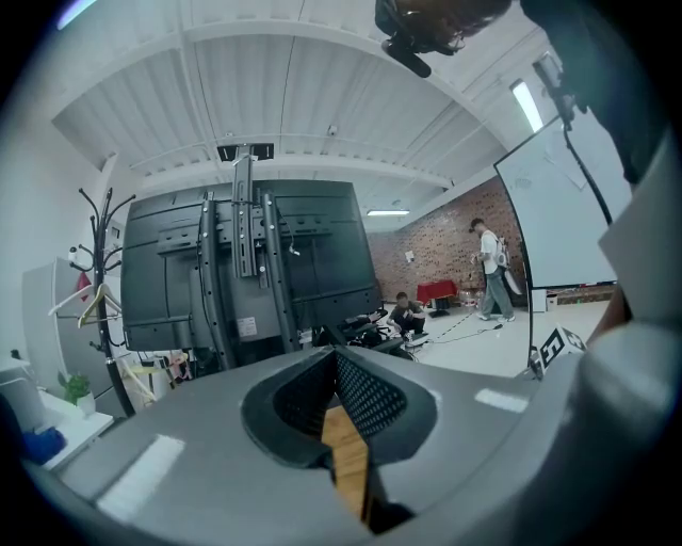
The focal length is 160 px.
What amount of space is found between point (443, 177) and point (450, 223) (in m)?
0.946

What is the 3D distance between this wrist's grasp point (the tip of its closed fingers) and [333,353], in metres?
0.014

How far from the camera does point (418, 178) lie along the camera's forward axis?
2.344 m

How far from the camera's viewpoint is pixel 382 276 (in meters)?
4.875

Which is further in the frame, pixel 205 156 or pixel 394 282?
pixel 394 282

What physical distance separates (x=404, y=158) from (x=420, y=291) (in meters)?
2.444

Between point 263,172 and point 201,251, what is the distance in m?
1.961

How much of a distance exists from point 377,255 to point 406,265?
105.2cm

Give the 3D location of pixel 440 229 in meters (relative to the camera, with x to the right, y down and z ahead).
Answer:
(2.275, -0.905, 3.114)

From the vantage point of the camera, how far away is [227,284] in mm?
485

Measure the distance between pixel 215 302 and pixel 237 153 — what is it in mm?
578

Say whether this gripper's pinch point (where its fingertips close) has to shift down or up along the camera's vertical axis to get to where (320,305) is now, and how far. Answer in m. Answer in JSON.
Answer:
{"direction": "down", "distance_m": 0.075}

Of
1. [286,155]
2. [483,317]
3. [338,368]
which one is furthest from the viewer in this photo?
[483,317]

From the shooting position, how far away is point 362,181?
2.489 meters

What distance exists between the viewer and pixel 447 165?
220.7 cm

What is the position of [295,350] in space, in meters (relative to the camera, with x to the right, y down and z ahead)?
(-0.122, 0.237, 0.444)

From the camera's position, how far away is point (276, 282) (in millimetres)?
454

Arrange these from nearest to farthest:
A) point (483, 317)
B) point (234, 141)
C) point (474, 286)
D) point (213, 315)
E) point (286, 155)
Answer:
point (213, 315), point (234, 141), point (286, 155), point (483, 317), point (474, 286)

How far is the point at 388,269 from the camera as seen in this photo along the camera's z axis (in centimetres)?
458.2

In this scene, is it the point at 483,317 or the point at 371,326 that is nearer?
the point at 371,326

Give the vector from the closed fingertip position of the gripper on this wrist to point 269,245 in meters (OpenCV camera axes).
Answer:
(-0.214, -0.130, 0.355)

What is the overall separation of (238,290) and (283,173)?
2.058 m

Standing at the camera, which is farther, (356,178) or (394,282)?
(394,282)

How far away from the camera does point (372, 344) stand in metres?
1.189

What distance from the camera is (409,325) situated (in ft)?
6.816

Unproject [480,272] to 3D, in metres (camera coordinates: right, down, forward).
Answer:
(2.655, 0.027, 2.403)

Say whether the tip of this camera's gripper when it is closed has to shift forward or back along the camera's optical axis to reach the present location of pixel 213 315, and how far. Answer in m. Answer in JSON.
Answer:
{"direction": "forward", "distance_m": 0.266}
